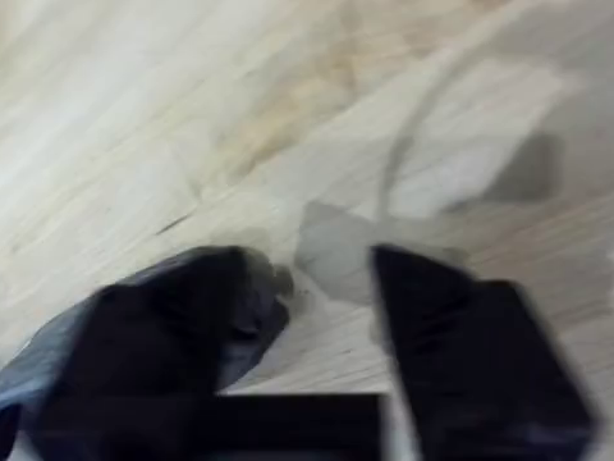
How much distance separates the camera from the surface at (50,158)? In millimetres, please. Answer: 349 millimetres.
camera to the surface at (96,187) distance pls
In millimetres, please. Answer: 332 millimetres.
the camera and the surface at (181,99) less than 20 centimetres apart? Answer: Nope.
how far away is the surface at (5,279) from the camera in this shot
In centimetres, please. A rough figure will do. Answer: 40 centimetres.
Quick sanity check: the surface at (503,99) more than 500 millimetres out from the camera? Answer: Nope.
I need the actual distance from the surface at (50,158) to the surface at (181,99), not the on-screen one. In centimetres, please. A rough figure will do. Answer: 13 centimetres.
